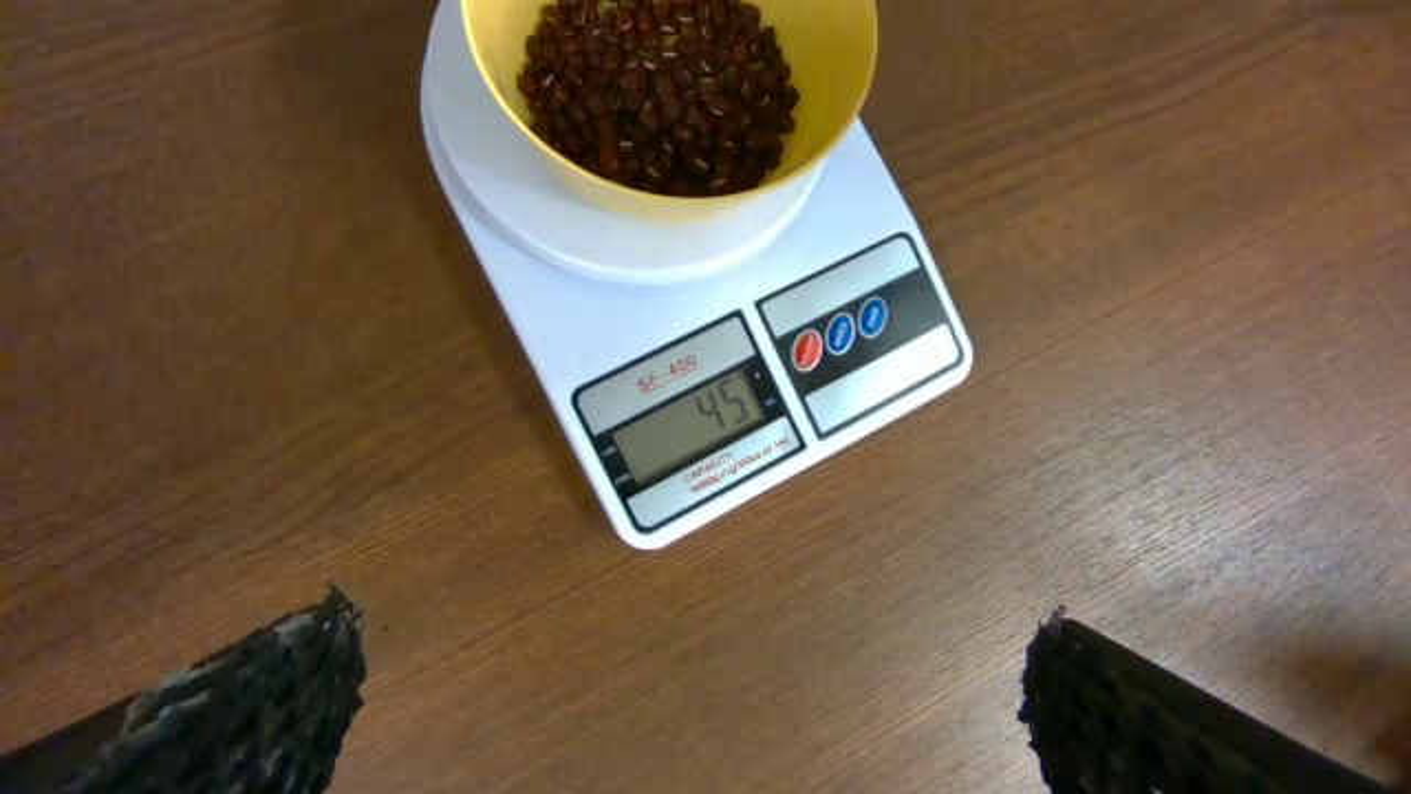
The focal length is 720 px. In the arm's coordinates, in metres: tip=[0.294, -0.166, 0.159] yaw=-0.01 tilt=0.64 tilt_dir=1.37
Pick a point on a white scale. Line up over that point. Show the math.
White scale: pixel (741, 334)
Where the gripper would land: (638, 571)
Offset right in the picture ≈ 0.034 m
Offset up in the picture ≈ 0.083 m
Picture right, in the arm's axes = (cos(yaw), sin(yaw)) = (cos(-0.01), sin(-0.01)) = (1.000, -0.010)
Picture up, in the arm's axes = (-sin(yaw), cos(yaw)) = (0.010, 1.000)
Move = offset right × picture right + offset up × picture up = 0.034 × (1.000, -0.010) + 0.083 × (0.010, 1.000) = (0.035, 0.083) m
New position = tip + move = (0.294, -0.166) + (0.035, 0.083) = (0.329, -0.083) m
Length of the move = √(0.035² + 0.083²) = 0.090 m
Already lined up (within 0.02 m)? 0.090 ≥ 0.02, so no
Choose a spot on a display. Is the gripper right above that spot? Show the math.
Display: pixel (717, 411)
Where the gripper would land: (638, 571)
Offset right in the picture ≈ 0.026 m
Offset up in the picture ≈ 0.056 m
Picture right, in the arm's axes = (cos(yaw), sin(yaw)) = (cos(-0.01), sin(-0.01)) = (1.000, -0.010)
Picture up, in the arm's axes = (-sin(yaw), cos(yaw)) = (0.010, 1.000)
Move = offset right × picture right + offset up × picture up = 0.026 × (1.000, -0.010) + 0.056 × (0.010, 1.000) = (0.027, 0.056) m
New position = tip + move = (0.294, -0.166) + (0.027, 0.056) = (0.321, -0.110) m
Length of the move = √(0.027² + 0.056²) = 0.062 m
Lined up (within 0.02 m)? 0.062 ≥ 0.02, so no
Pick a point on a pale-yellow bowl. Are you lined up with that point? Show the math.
Pale-yellow bowl: pixel (841, 45)
Where the gripper would land: (638, 571)
Offset right in the picture ≈ 0.056 m
Offset up in the picture ≈ 0.167 m
Picture right, in the arm's axes = (cos(yaw), sin(yaw)) = (cos(-0.01), sin(-0.01)) = (1.000, -0.010)
Picture up, in the arm's axes = (-sin(yaw), cos(yaw)) = (0.010, 1.000)
Move = offset right × picture right + offset up × picture up = 0.056 × (1.000, -0.010) + 0.167 × (0.010, 1.000) = (0.058, 0.166) m
New position = tip + move = (0.294, -0.166) + (0.058, 0.166) = (0.352, 0.000) m
Length of the move = √(0.058² + 0.166²) = 0.176 m
Lined up (within 0.02 m)? 0.176 ≥ 0.02, so no
